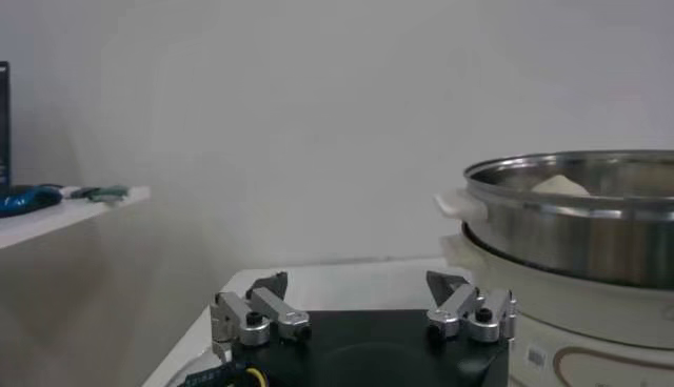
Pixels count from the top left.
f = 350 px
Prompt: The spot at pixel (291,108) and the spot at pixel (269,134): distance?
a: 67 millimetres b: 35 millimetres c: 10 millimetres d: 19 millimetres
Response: a: 67 millimetres

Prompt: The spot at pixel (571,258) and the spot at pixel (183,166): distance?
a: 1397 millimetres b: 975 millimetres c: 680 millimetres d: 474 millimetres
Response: c: 680 millimetres

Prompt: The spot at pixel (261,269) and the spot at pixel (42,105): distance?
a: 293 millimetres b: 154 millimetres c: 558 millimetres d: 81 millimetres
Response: c: 558 millimetres

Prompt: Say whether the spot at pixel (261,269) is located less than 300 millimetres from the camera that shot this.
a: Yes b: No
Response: b: No

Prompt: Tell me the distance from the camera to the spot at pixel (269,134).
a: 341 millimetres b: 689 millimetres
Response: b: 689 millimetres

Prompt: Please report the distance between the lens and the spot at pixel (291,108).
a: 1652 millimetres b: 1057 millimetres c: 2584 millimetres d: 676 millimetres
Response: d: 676 millimetres

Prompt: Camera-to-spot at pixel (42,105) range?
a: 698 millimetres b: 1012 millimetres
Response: a: 698 millimetres

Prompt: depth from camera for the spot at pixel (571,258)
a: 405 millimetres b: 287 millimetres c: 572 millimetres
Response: b: 287 millimetres

